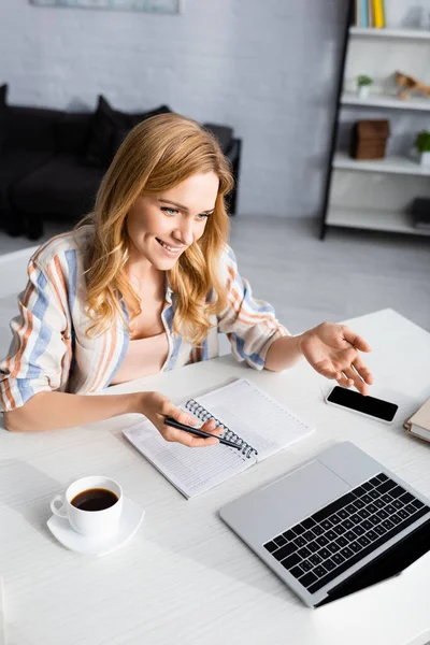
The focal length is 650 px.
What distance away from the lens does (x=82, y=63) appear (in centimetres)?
386

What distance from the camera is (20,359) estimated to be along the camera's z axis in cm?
121

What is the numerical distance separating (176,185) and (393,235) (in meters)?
3.02

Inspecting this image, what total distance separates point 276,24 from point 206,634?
345 centimetres

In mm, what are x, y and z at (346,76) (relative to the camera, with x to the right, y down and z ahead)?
(745, -1390, 3693)

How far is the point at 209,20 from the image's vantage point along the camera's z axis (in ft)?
11.9

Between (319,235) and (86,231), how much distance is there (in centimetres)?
272

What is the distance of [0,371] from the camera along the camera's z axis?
124 centimetres

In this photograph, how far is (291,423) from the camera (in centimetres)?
127

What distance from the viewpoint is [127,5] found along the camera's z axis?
3648 millimetres

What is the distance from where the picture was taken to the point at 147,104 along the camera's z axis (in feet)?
12.8

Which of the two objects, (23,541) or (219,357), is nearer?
(23,541)

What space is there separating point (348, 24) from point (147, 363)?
2614 mm

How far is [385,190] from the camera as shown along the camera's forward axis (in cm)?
401

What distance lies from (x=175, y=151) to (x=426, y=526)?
777 millimetres

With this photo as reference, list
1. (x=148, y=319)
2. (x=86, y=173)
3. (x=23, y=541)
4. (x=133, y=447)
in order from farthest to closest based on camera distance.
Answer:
(x=86, y=173)
(x=148, y=319)
(x=133, y=447)
(x=23, y=541)

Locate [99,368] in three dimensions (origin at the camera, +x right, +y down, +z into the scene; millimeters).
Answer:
(-242, 96, 1369)

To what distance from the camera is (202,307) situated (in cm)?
143

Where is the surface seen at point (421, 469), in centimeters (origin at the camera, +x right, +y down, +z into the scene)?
(37, 27, 118)

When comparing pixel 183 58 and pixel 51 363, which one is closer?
pixel 51 363

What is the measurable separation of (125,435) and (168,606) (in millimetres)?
363

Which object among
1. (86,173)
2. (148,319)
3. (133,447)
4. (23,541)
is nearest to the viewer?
(23,541)

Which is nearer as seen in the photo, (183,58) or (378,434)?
(378,434)
